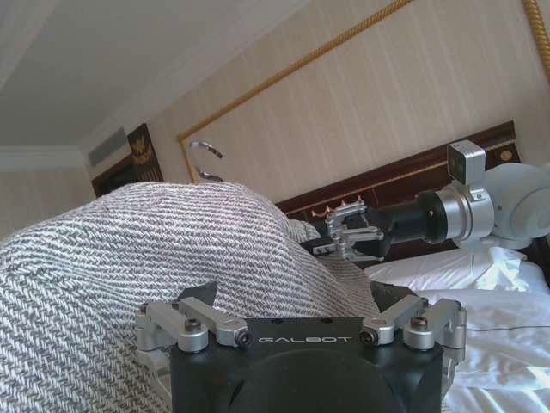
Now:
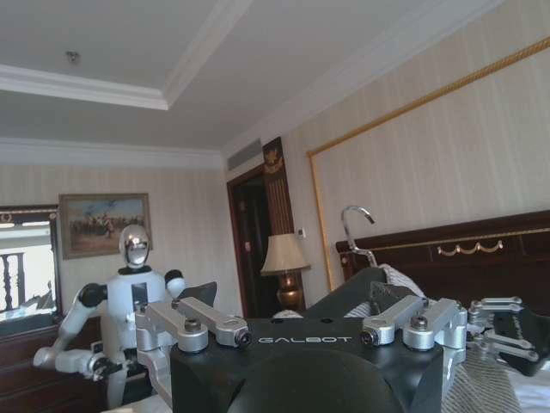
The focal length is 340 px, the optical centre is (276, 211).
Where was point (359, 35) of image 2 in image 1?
[212, 12]
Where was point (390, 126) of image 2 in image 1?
[254, 103]
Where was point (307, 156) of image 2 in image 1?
[177, 141]
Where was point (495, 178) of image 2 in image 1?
[348, 141]
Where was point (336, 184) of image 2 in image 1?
[211, 166]
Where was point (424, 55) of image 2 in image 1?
[276, 32]
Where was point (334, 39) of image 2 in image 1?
[187, 15]
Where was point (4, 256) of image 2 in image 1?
out of view
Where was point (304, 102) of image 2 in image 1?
[166, 85]
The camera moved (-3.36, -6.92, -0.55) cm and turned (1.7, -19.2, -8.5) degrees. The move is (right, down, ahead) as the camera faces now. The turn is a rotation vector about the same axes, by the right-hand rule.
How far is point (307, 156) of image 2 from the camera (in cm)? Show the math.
In image 1: (177, 141)
Lens distortion: small
Without the rotation = (177, 141) rotated by (-1.7, 19.2, 8.5) degrees = (304, 149)
Disparity in y = 149 - 156 = -7 px, too small to triangulate
Depth ≈ 296.2 cm
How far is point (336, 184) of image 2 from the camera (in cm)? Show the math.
In image 1: (211, 166)
Lens distortion: small
Without the rotation = (211, 166) rotated by (-1.7, 19.2, 8.5) degrees = (332, 176)
Disparity in y = 176 - 184 = -8 px, too small to triangulate
Depth ≈ 272.0 cm
